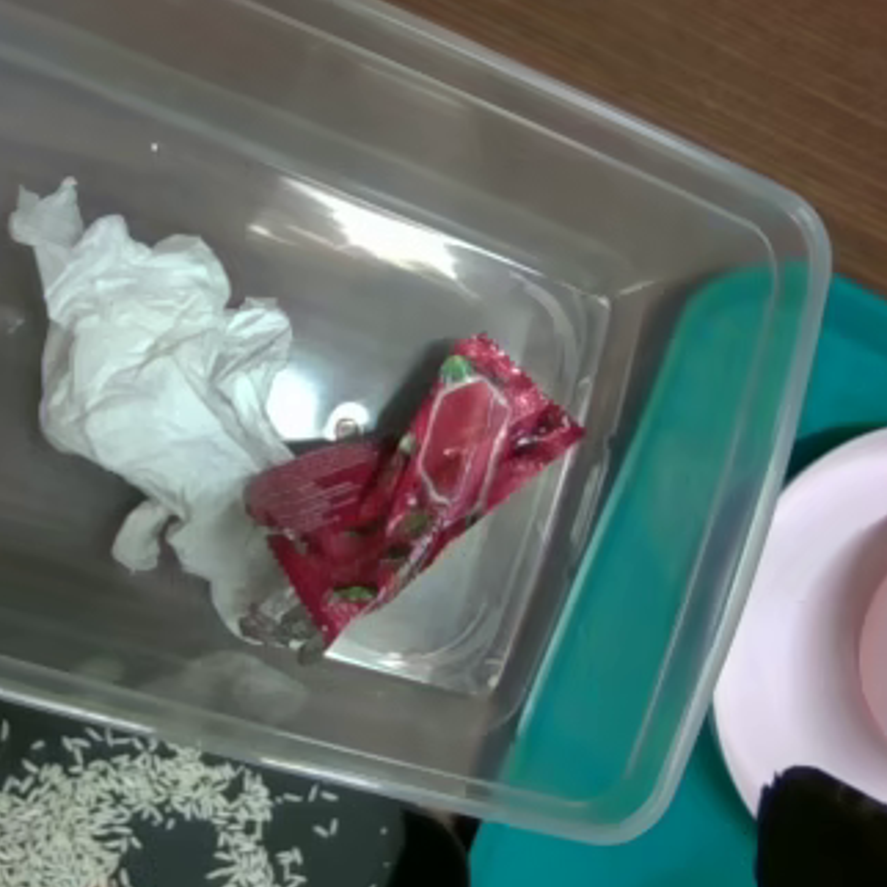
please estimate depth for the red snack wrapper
287 millimeters.
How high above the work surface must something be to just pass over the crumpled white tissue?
57 millimeters.
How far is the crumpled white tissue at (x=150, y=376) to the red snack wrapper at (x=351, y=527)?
79 millimeters.
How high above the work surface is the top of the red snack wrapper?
59 millimeters.
